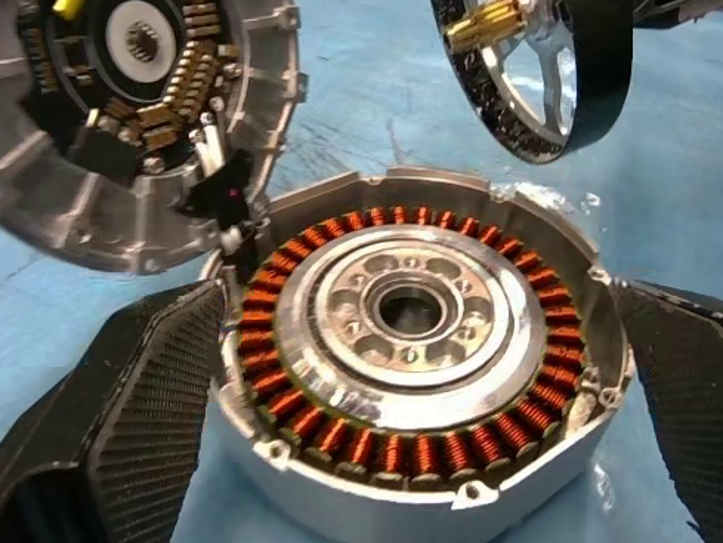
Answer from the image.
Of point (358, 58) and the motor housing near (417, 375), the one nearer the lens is the motor housing near (417, 375).
